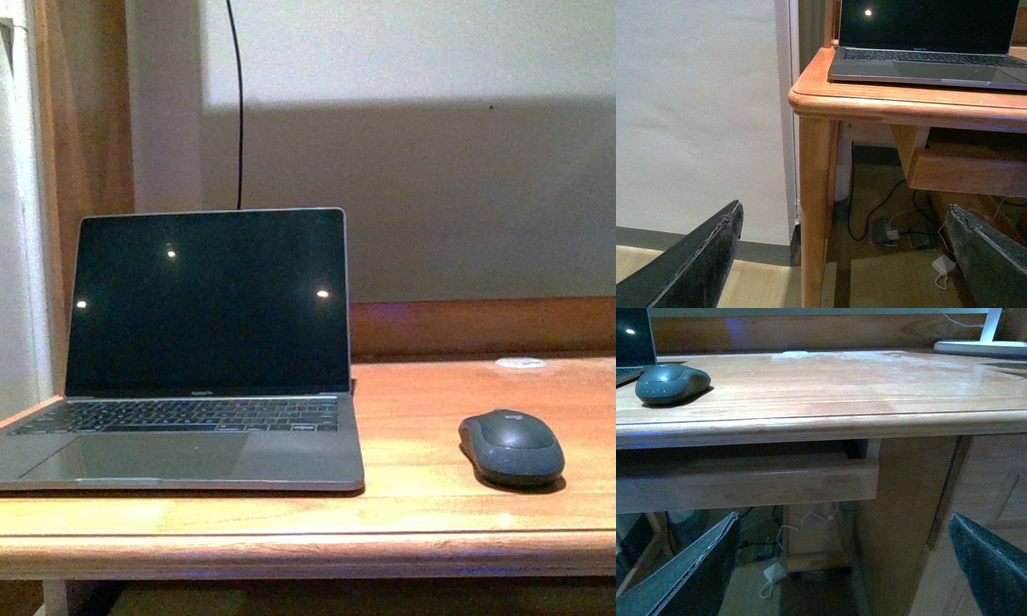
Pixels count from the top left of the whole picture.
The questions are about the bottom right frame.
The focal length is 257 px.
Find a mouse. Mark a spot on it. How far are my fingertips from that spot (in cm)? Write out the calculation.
Where the fingertips would meet: pixel (841, 522), depth ≈ 10.0 cm
Mouse: pixel (671, 383), depth ≈ 27.5 cm
Ahead = object depth - fingertip depth = 27.5 - 10.0 = 17.5 cm
Right of the fingertips ≈ -17.1 cm
Down from the fingertips ≈ -11.1 cm
Straight-line distance = sqrt(ahead^2 + right^2 + down^2) = sqrt(17.5^2 + (-17.1)^2 + (-11.1)^2) = 26.9 cm
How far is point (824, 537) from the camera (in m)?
1.02
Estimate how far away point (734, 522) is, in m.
0.09
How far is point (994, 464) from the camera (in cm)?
30.8
